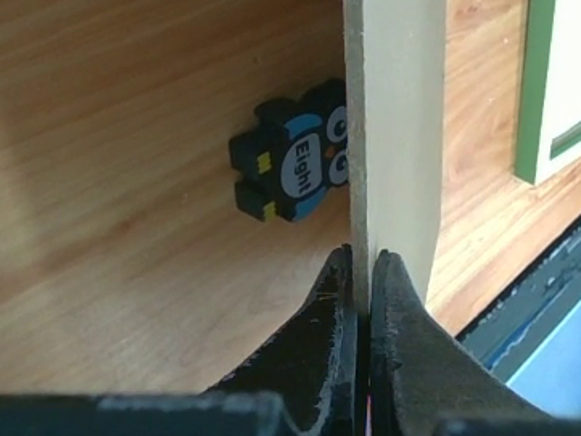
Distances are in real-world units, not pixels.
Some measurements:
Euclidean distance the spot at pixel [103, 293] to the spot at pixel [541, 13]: 0.324 m
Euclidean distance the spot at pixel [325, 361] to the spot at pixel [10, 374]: 0.211 m
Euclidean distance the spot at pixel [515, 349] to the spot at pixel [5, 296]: 0.530 m
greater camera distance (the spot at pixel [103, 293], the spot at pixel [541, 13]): the spot at pixel [541, 13]
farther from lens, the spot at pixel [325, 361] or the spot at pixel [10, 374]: the spot at pixel [10, 374]
